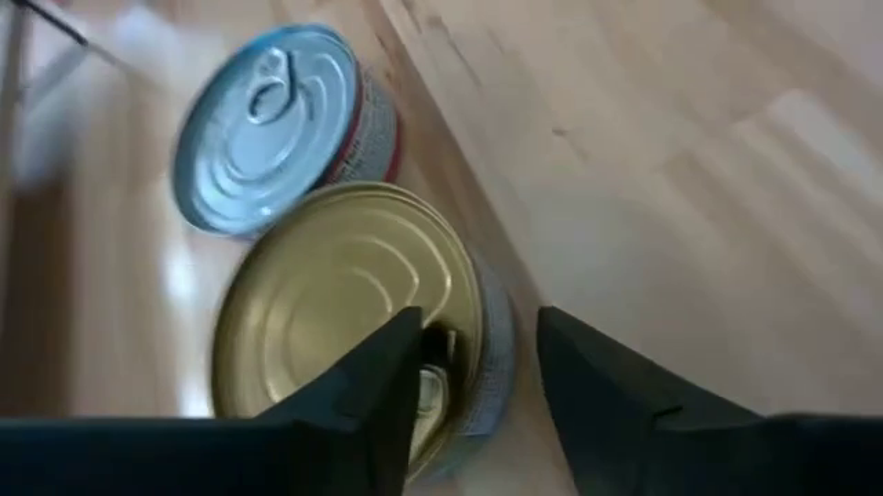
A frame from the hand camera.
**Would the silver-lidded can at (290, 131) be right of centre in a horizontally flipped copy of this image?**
yes

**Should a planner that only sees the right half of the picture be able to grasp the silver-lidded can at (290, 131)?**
no

